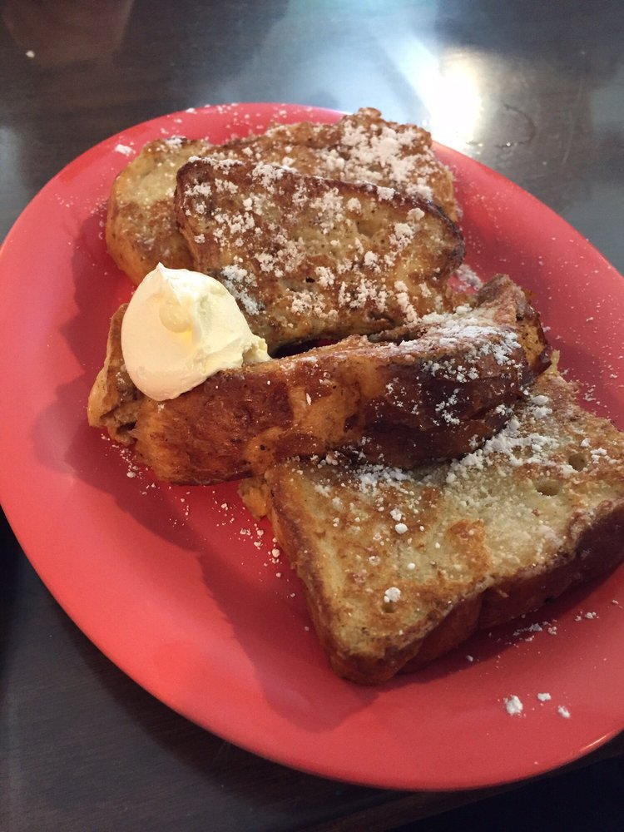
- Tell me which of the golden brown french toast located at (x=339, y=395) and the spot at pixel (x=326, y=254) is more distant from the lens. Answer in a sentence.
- Out of the golden brown french toast located at (x=339, y=395) and the spot at pixel (x=326, y=254), the one further from the camera is the spot at pixel (x=326, y=254).
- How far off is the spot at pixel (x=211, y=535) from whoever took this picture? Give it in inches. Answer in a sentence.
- From the viewpoint of this photo, the spot at pixel (x=211, y=535) is 10.3 inches away.
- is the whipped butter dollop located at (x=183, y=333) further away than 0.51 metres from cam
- No
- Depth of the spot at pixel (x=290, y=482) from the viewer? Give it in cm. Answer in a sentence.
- In this image, the depth of the spot at pixel (x=290, y=482) is roughly 25.6 centimetres.
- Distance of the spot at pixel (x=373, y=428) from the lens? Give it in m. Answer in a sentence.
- In this image, the depth of the spot at pixel (x=373, y=428) is roughly 0.258 metres.
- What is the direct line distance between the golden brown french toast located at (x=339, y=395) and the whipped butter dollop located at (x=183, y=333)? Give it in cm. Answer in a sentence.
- The real-world distance between the golden brown french toast located at (x=339, y=395) and the whipped butter dollop located at (x=183, y=333) is approximately 4.6 centimetres.
